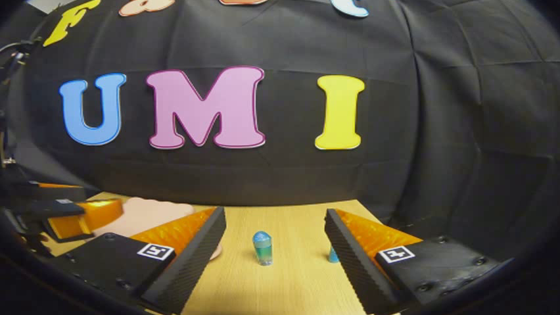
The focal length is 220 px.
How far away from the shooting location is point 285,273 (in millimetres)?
435

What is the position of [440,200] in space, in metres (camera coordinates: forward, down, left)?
(0.631, 0.218, -0.627)

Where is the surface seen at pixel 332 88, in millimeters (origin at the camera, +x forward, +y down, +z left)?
(614, -243, -167)

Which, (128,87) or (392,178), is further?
(392,178)

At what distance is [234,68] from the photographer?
558 millimetres

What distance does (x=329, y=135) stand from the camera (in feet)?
2.17

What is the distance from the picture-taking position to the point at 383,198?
795 mm

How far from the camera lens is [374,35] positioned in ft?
1.92

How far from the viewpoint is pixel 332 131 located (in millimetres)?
658

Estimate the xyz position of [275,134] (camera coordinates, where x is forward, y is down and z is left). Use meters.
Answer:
(0.635, -0.079, 0.015)

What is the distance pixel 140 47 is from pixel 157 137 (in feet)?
1.18

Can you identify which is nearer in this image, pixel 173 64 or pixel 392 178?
pixel 173 64

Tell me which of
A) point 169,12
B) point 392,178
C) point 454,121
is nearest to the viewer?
point 169,12

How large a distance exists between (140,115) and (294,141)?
510mm

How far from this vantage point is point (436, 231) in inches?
24.73

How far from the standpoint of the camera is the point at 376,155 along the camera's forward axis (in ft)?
2.35

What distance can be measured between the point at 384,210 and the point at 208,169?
74.2 cm

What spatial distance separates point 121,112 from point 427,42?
1.19 m

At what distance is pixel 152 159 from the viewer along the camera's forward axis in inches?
23.95

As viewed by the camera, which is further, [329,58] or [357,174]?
[357,174]

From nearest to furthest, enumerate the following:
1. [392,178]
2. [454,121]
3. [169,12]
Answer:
[169,12] < [454,121] < [392,178]

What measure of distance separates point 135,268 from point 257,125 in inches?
23.00

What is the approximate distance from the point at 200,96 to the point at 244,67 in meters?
0.17
